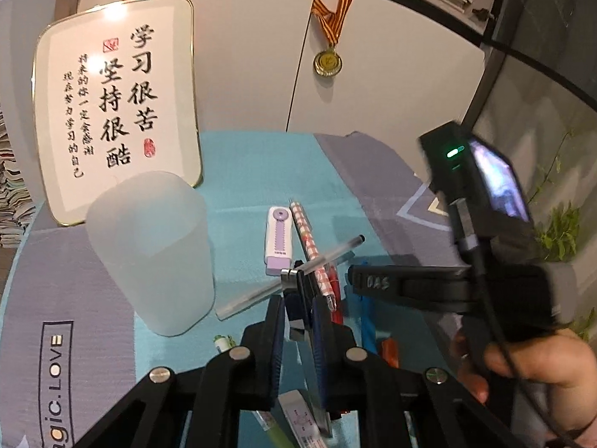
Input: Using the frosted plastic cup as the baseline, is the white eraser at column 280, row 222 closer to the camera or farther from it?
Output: Farther.
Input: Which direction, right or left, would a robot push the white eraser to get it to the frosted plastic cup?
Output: Left.
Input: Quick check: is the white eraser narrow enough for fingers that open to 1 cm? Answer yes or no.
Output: No.
